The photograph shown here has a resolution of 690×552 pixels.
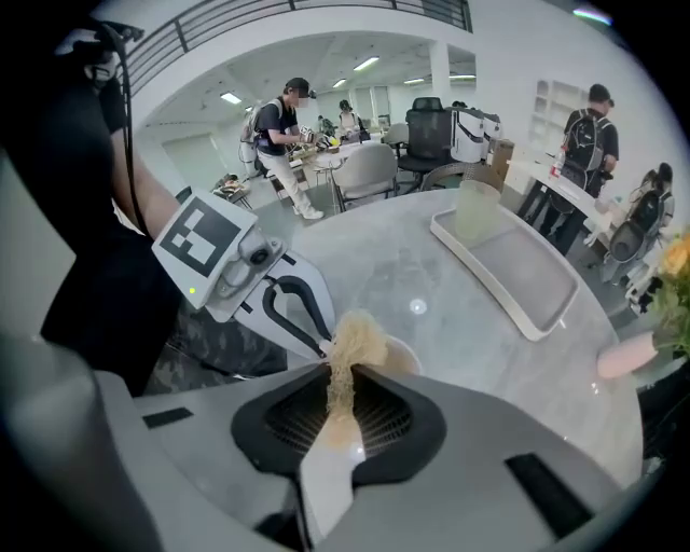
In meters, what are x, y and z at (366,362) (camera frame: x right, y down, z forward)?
(0.015, 0.056, 0.103)

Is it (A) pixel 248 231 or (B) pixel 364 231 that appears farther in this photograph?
(B) pixel 364 231

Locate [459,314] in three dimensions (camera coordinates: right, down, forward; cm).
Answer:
(18.0, 5.3, 22.1)

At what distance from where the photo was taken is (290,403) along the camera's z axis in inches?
2.32

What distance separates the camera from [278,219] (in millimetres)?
2267

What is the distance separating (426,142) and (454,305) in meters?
2.18

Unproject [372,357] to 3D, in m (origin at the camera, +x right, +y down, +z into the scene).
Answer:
(0.019, 0.053, 0.106)

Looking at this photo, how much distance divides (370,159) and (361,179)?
148 millimetres

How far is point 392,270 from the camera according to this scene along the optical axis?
297 mm

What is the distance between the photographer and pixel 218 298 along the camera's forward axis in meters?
0.13

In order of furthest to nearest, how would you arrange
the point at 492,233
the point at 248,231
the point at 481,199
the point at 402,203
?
the point at 402,203 → the point at 492,233 → the point at 481,199 → the point at 248,231

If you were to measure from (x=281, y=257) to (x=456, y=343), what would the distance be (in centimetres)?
25.5

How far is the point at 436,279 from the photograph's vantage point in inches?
10.47

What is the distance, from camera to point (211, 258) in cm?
10.9

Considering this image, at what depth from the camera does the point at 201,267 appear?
0.10m

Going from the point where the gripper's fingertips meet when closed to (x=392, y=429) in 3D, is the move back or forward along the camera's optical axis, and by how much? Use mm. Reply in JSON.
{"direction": "back", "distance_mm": 49}

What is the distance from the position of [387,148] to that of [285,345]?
1.17m

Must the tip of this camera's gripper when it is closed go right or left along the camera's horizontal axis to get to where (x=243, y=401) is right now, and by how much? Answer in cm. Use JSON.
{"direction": "left", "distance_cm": 3.1}

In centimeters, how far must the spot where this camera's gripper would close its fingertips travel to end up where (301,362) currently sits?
15.7

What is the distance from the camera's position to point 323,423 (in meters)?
0.09

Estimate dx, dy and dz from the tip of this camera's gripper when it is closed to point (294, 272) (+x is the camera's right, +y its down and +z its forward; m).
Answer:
(-0.044, -0.061, 0.057)

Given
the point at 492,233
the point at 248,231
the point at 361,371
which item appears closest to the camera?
the point at 361,371

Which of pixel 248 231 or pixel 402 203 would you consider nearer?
pixel 248 231

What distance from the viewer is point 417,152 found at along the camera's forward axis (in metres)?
1.56

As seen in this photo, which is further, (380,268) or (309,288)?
(380,268)

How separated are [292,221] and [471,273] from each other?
223.5cm

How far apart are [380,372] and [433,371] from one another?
154 millimetres
